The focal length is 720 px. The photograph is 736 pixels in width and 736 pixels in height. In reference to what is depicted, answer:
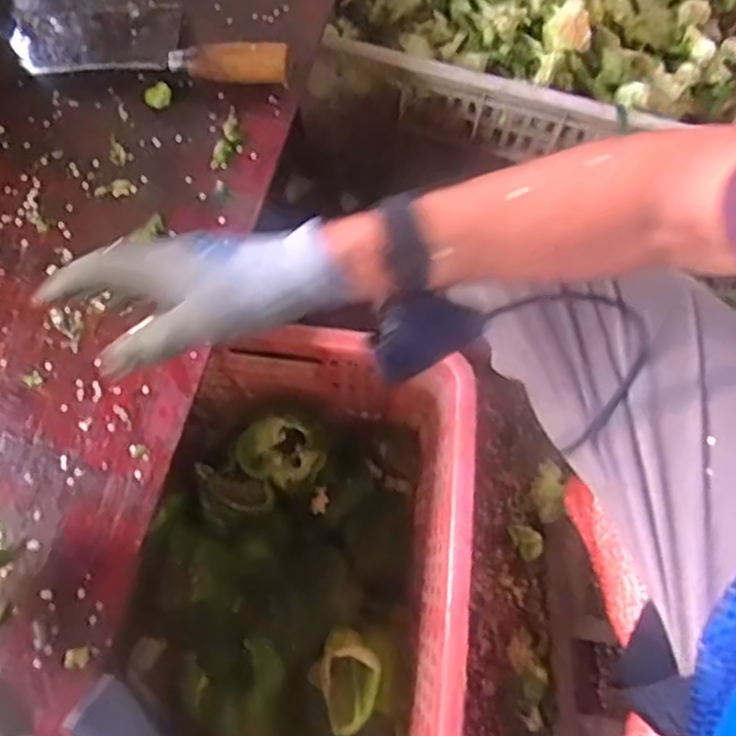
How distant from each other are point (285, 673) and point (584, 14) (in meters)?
0.710

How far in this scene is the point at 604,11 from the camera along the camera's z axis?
773mm

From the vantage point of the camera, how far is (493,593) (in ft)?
2.763

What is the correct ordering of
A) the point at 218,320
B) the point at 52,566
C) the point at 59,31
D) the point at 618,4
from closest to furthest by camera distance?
the point at 218,320
the point at 52,566
the point at 59,31
the point at 618,4

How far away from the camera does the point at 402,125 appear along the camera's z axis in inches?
32.15

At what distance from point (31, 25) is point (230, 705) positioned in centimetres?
64.4

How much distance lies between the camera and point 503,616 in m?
0.832

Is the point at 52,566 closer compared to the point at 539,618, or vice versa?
the point at 52,566

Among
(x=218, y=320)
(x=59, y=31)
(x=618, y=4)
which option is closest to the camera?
(x=218, y=320)

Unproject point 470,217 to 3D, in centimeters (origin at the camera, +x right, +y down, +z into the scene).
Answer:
(5.8, -8.7, 41.1)

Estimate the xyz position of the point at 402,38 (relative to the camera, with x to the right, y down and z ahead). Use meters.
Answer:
(0.038, -0.361, 0.763)

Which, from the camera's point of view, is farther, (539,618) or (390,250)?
(539,618)

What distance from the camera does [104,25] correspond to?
0.620 m

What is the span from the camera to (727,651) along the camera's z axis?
33.3cm

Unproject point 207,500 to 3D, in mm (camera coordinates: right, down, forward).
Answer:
(-165, 134, 751)

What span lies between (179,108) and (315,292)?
11.68 inches

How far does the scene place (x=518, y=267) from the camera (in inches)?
16.79

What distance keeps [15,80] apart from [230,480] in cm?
43.7

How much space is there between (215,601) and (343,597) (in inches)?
4.87

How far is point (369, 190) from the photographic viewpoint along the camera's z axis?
0.926 meters

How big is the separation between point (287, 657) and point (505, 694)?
24.9 centimetres

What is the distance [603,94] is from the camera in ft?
2.552
